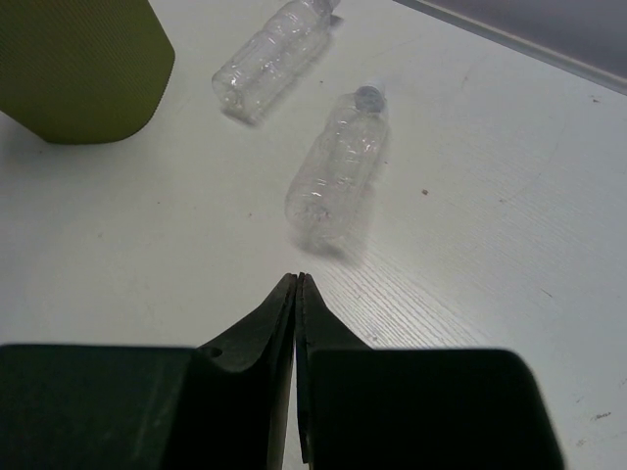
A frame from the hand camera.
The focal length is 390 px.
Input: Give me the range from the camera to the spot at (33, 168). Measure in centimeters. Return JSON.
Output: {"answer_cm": 53.2}
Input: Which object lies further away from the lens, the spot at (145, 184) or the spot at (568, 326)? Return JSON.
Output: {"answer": "spot at (145, 184)"}
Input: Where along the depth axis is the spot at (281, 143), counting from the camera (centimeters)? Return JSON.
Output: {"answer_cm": 45.9}
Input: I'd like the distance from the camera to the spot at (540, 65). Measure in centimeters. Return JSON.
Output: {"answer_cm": 43.0}
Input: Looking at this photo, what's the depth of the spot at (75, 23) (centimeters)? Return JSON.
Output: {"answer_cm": 39.2}
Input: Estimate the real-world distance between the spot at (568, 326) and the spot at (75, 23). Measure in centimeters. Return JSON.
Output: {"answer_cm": 54.9}
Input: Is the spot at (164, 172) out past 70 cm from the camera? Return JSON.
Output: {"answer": false}
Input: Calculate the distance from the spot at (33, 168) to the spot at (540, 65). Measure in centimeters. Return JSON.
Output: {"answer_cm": 66.5}
